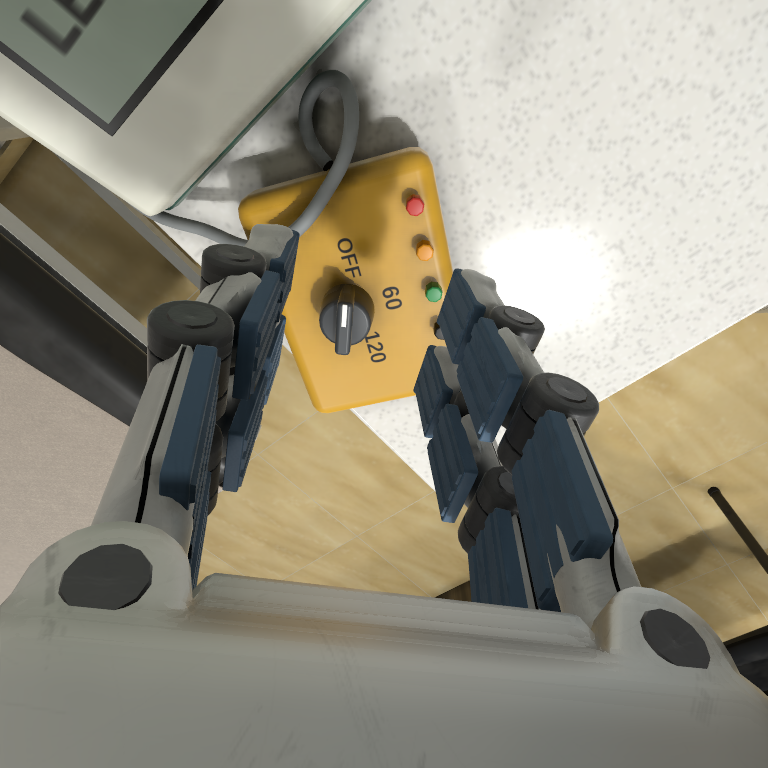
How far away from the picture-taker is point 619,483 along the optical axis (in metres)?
1.54

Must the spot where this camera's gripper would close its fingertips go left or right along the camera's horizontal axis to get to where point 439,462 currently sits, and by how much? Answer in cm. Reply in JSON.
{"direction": "right", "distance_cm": 2.2}

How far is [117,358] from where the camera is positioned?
0.55 m

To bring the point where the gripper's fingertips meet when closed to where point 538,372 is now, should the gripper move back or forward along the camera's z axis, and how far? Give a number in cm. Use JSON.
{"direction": "back", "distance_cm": 3.6}

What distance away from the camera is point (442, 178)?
24.5 centimetres

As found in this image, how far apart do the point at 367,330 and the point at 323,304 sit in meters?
0.02

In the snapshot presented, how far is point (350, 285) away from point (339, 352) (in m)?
0.03

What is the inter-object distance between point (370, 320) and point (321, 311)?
0.074ft

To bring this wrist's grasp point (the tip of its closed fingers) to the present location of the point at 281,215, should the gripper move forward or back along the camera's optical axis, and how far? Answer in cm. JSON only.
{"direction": "forward", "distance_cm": 7.2}

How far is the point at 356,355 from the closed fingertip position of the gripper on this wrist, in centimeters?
10.8

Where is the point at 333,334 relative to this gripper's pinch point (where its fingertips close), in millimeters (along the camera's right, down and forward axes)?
(-17, -12, 82)

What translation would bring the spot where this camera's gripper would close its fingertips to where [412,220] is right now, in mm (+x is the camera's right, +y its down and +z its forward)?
(19, -61, 73)

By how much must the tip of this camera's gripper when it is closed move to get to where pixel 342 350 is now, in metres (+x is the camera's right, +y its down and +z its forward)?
(-0.012, -0.004, 0.079)

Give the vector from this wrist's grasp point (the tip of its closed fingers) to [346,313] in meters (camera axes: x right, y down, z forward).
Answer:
(-0.010, -0.020, 0.069)

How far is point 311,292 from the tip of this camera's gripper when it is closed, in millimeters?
101

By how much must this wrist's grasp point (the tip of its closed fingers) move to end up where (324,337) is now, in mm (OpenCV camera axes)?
(-23, -13, 103)

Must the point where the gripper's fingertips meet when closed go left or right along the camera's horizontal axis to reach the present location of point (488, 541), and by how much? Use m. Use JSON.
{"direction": "right", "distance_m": 0.029}

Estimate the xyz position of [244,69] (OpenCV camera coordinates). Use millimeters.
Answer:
(-51, -116, 185)

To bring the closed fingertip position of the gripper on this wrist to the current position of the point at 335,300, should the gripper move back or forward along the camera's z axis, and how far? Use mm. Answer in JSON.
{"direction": "forward", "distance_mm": 75}

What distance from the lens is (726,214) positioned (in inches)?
9.87
